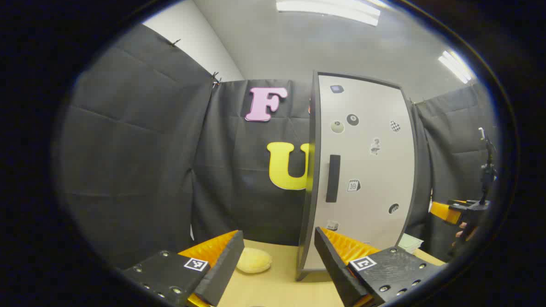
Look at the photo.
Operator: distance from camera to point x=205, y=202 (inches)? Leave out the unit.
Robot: 34.0
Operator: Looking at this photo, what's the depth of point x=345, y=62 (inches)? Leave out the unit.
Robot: 72.1
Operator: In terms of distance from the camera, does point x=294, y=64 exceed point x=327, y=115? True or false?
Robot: true
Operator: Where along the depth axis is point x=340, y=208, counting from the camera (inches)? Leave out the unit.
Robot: 14.8
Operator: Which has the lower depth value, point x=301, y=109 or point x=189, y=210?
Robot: point x=189, y=210
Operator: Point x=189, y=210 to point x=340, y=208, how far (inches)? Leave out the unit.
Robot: 34.6
